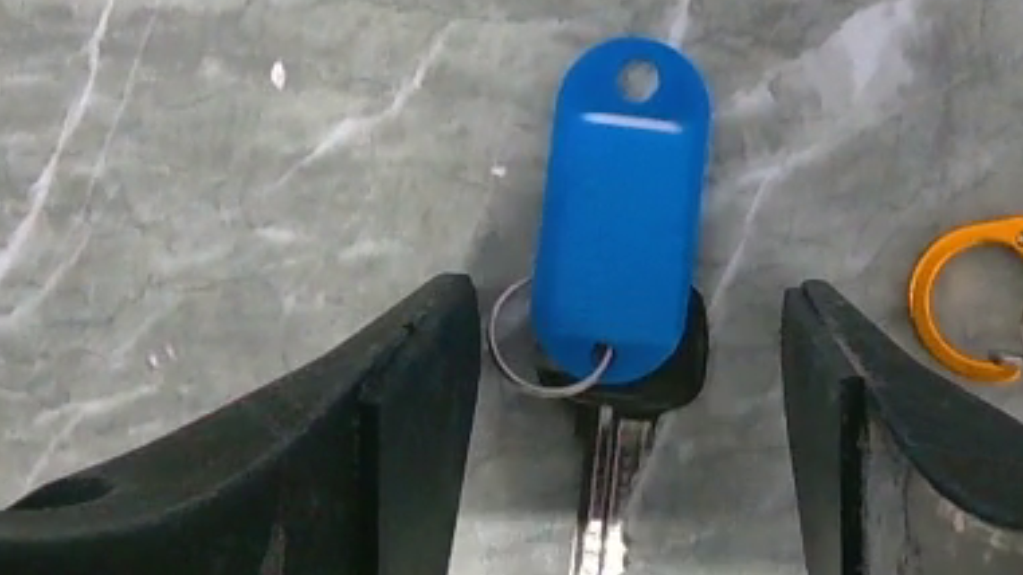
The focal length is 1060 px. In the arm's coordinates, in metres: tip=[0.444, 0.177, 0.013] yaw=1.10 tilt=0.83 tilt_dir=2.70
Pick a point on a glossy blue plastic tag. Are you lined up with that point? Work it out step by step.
Glossy blue plastic tag: pixel (618, 205)
Going straight down, the gripper lands at: (647, 289)
Offset right in the picture ≈ -0.004 m
Offset up in the picture ≈ 0.012 m
Picture right, in the arm's axes = (cos(yaw), sin(yaw)) = (cos(1.10), sin(1.10)) = (0.454, 0.891)
Picture up, in the arm's axes = (-sin(yaw), cos(yaw)) = (-0.891, 0.454)
Move = offset right × picture right + offset up × picture up = -0.004 × (0.454, 0.891) + 0.012 × (-0.891, 0.454) = (-0.013, 0.002) m
Target = tip + move = (0.444, 0.177) + (-0.013, 0.002) = (0.431, 0.179) m
Length of the move = √((-0.013)² + 0.002²) = 0.013 m
Lined up (within 0.02 m)? 0.013 < 0.02, so yes
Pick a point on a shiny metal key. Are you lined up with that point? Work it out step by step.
Shiny metal key: pixel (605, 519)
Going straight down, the gripper lands at: (647, 289)
Offset right in the picture ≈ -0.006 m
Offset up in the picture ≈ -0.035 m
Picture right, in the arm's axes = (cos(yaw), sin(yaw)) = (cos(1.10), sin(1.10)) = (0.454, 0.891)
Picture up, in the arm's axes = (-sin(yaw), cos(yaw)) = (-0.891, 0.454)
Move = offset right × picture right + offset up × picture up = -0.006 × (0.454, 0.891) + (-0.035) × (-0.891, 0.454) = (0.028, -0.021) m
Target = tip + move = (0.444, 0.177) + (0.028, -0.021) = (0.472, 0.156) m
Length of the move = √(0.028² + (-0.021)²) = 0.035 m
Lined up (within 0.02 m)? 0.035 ≥ 0.02, so no
